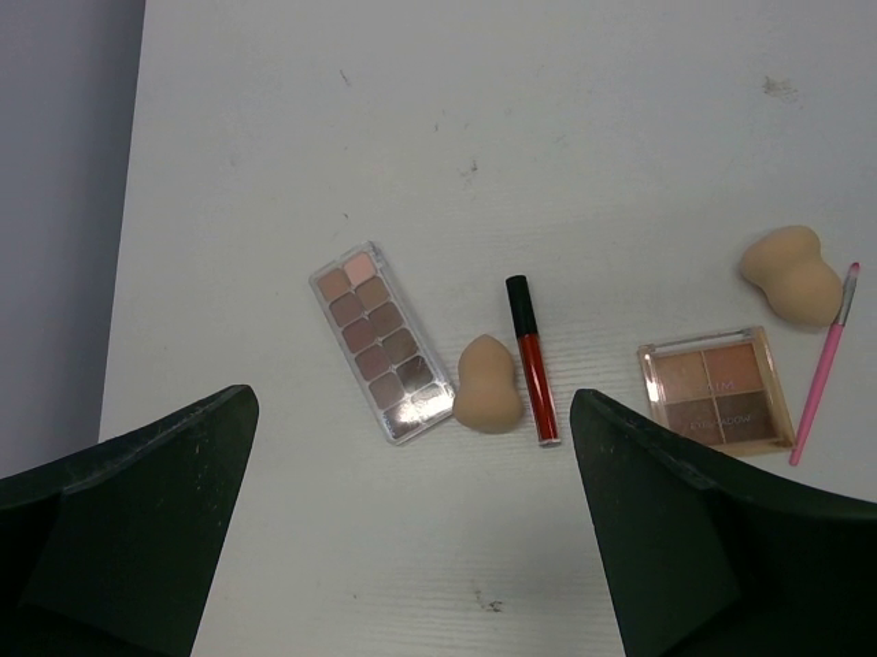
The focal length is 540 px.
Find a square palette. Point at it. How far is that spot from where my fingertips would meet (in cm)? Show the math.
Where the fingertips would meet: pixel (412, 398), depth ≈ 14.9 cm
Square palette: pixel (714, 390), depth ≈ 29.1 cm
Forward = object depth - fingertip depth = 29.1 - 14.9 = 14.2 cm
Right of the fingertips ≈ 16.0 cm
Down from the fingertips ≈ 1.2 cm
Total distance = √(forward² + right² + down²) = √(14.2² + 16.0² + 1.2²) = 21.4 cm
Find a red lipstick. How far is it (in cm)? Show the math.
Position in the image: (518, 290)
Edges: (515, 277), (551, 445)
Apparent span = √((551 - 515)² + (445 - 277)²) = 172 px
Physical span ≈ 10.2 cm
Depth = focal length · physical span / apparent span = 540 · 10.2 / 172 = 32.0 cm
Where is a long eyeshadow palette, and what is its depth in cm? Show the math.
Position in the image: (403, 379)
Edges: (348, 361), (417, 325)
Apparent span = √((417 - 348)² + (361 - 325)²) = 78 px
Physical span ≈ 5.1 cm
Depth = focal length · physical span / apparent span = 540 · 5.1 / 78 = 35.3 cm
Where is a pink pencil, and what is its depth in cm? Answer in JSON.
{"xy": [836, 331], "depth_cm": 28.6}
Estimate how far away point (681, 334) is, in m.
0.307
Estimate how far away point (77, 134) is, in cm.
43.3
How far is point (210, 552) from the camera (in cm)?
12.1
